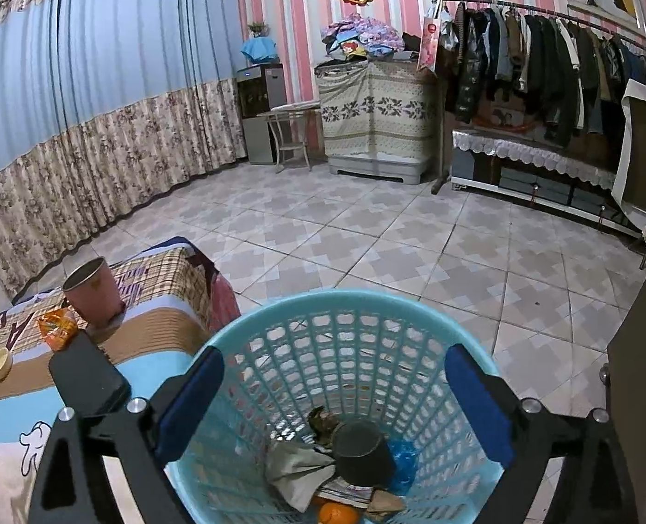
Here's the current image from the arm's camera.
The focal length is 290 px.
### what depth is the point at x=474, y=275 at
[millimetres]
roughly 1019 mm

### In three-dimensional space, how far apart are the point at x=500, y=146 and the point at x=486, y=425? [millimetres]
roughly 1853 mm

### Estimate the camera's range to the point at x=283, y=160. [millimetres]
roughly 2587 mm

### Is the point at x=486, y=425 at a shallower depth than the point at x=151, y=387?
yes

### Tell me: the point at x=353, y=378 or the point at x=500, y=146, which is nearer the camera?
the point at x=353, y=378

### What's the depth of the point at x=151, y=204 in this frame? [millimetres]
roughly 2247 mm

